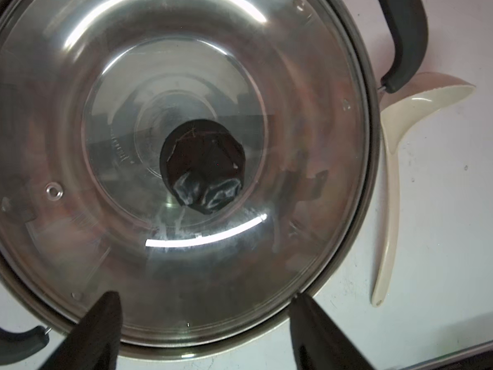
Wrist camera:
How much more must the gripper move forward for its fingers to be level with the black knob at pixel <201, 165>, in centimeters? Close to 5.0 cm.
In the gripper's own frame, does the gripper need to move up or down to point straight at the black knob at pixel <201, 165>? Shift up.
